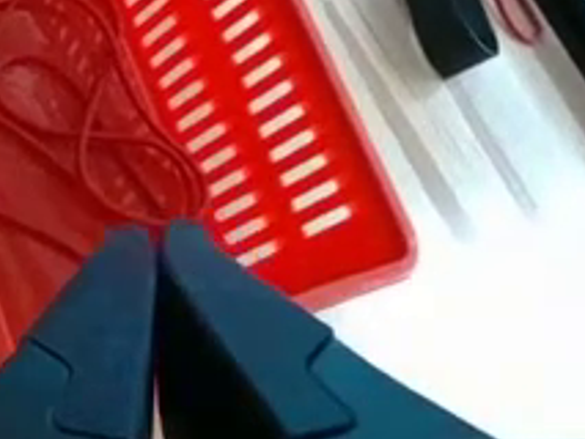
- camera-to-red basket at column 284, row 138 distance: 236 millimetres.
- the spot at pixel column 1, row 401 distance from viewpoint: 62 millimetres.
- nearer the camera, the spot at pixel column 391, row 226 or the spot at pixel column 567, row 344: The spot at pixel column 391, row 226.
- the spot at pixel column 37, row 204 z distance from camera: 220 millimetres.
- closer to viewer the spot at pixel column 492, row 4 vs the spot at pixel column 432, row 410: The spot at pixel column 432, row 410.
